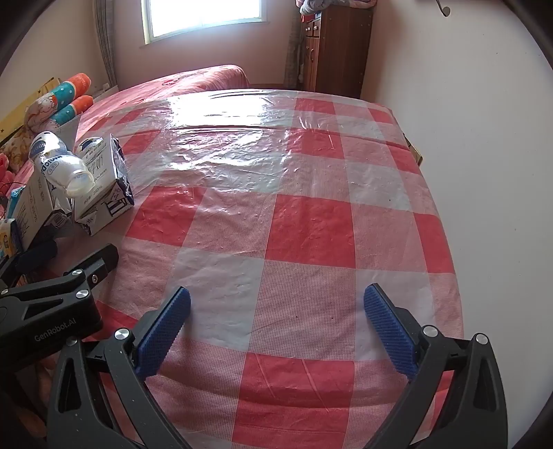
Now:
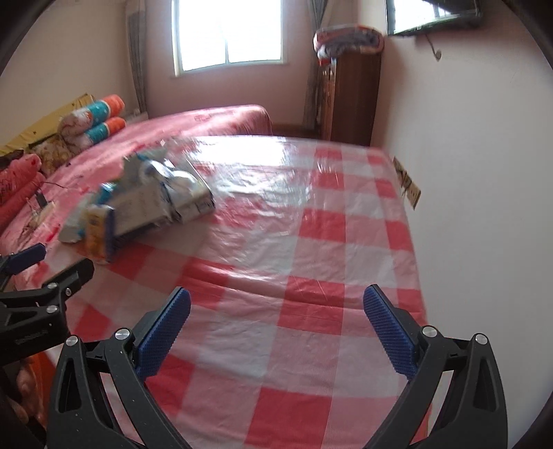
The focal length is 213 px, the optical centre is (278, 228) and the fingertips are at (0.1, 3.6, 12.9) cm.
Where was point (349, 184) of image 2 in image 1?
[349, 149]
